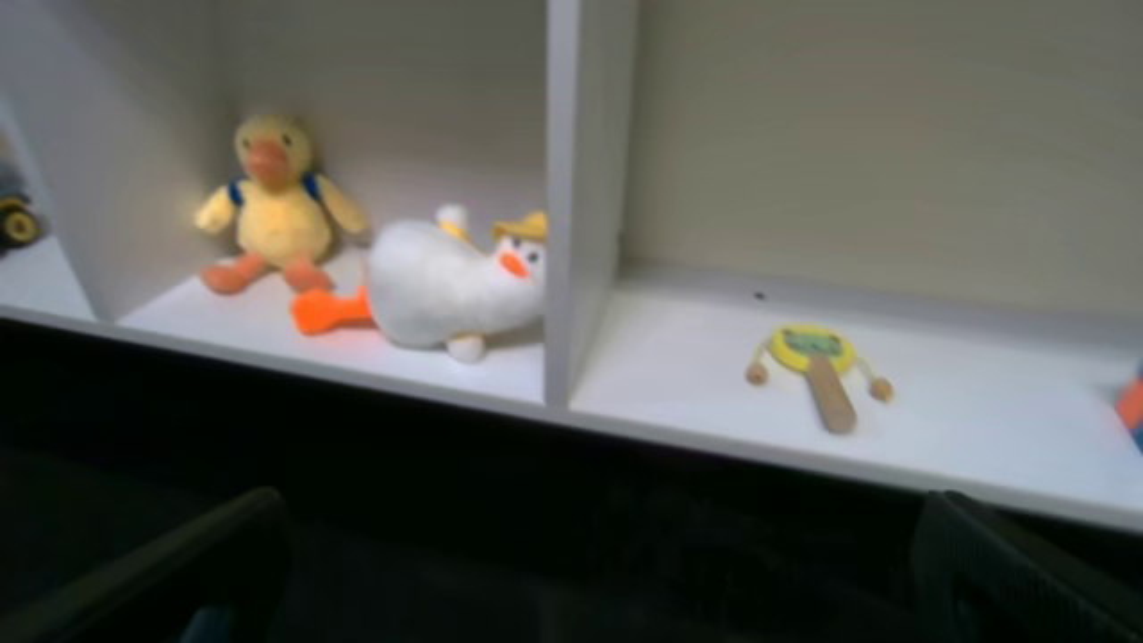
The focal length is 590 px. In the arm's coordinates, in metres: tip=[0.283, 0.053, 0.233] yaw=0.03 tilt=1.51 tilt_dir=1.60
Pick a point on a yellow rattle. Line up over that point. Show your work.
Yellow rattle: at (808, 349)
Spot straight below the gripper: below the picture
Offset right in the picture ≈ 0.145 m
Offset up in the picture ≈ 0.238 m
Picture right, in the arm's axes = (cos(yaw), sin(yaw)) = (cos(0.03), sin(0.03)) = (1.000, 0.030)
Picture up, in the arm's axes = (-sin(yaw), cos(yaw)) = (-0.030, 1.000)
Move = offset right × picture right + offset up × picture up = 0.145 × (1.000, 0.030) + 0.238 × (-0.030, 1.000) = (0.138, 0.242) m
Goal = tip + move = (0.283, 0.053) + (0.138, 0.242) = (0.421, 0.295) m
Length of the move = √(0.138² + 0.242²) = 0.279 m
Lined up before moving (within 0.02 m)? 0.279 ≥ 0.02, so no
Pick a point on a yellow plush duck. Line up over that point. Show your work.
Yellow plush duck: at (283, 197)
Spot straight below the gripper: below the picture
Offset right in the picture ≈ -0.216 m
Offset up in the picture ≈ 0.338 m
Picture right, in the arm's axes = (cos(yaw), sin(yaw)) = (cos(0.03), sin(0.03)) = (1.000, 0.030)
Picture up, in the arm's axes = (-sin(yaw), cos(yaw)) = (-0.030, 1.000)
Move = offset right × picture right + offset up × picture up = -0.216 × (1.000, 0.030) + 0.338 × (-0.030, 1.000) = (-0.226, 0.332) m
Goal = tip + move = (0.283, 0.053) + (-0.226, 0.332) = (0.057, 0.385) m
Length of the move = √((-0.226)² + 0.332²) = 0.402 m
Lined up before moving (within 0.02 m)? 0.402 ≥ 0.02, so no
